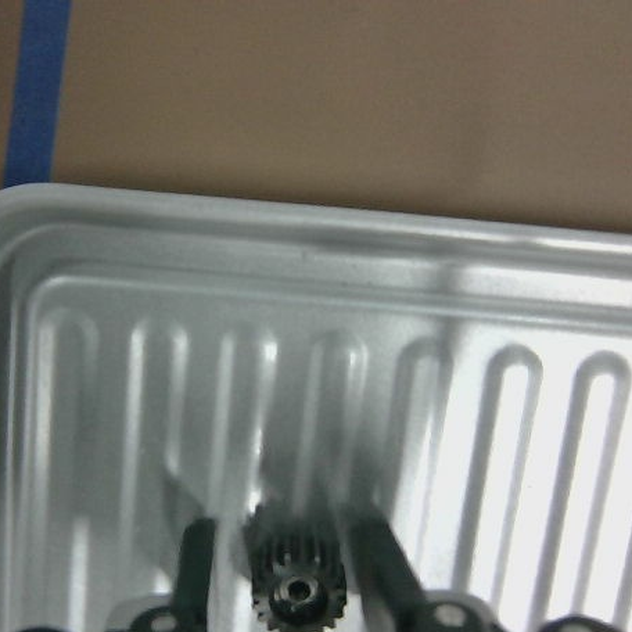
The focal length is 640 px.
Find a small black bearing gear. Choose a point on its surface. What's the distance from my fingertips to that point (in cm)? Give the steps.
Where the fingertips would meet: at (287, 564), depth: about 16.0 cm
Small black bearing gear: at (300, 595), depth: about 14.6 cm
Ahead = object depth - fingertip depth = 14.6 - 16.0 = -1.4 cm
Right of the fingertips: about 0.2 cm
Down from the fingertips: about 0.2 cm
Straight-line distance = sqrt(ahead^2 + right^2 + down^2) = sqrt((-1.4)^2 + 0.2^2 + 0.2^2) = 1.4 cm
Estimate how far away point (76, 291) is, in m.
0.144
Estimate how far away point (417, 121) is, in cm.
14.0
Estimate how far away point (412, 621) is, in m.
0.114
